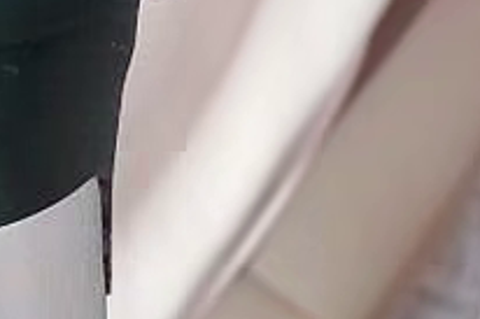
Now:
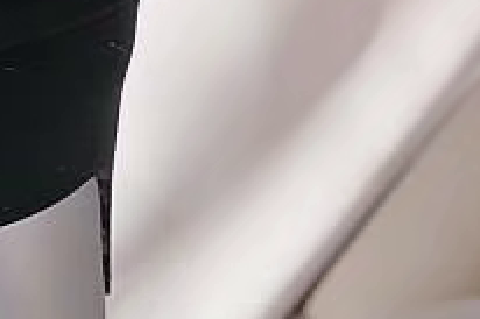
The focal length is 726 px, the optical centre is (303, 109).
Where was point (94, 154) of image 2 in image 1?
on the gripper
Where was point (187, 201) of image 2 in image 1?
out of view
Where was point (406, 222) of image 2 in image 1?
out of view
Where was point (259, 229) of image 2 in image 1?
out of view
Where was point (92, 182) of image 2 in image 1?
on the gripper
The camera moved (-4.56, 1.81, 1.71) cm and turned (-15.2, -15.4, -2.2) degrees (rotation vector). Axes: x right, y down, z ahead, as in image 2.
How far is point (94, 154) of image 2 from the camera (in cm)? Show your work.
Same point in image 1: it moves with the camera, so can't triangulate
Depth ≈ 6.4 cm
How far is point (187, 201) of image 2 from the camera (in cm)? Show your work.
Same point in image 1: out of view, so can't triangulate
Depth ≈ 34.3 cm
